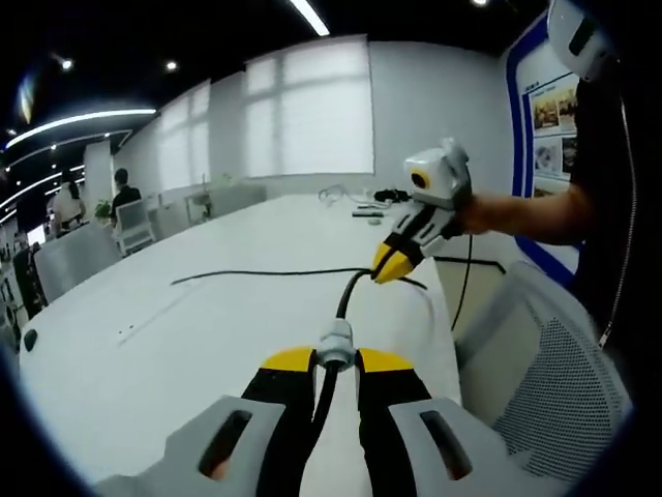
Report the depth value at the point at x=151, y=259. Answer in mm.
638

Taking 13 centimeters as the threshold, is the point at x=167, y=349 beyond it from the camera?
yes

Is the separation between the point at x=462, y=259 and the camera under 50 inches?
no

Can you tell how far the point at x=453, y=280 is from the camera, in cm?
192.2

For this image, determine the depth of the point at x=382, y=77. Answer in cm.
184.3

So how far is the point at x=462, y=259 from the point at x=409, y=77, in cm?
216.5

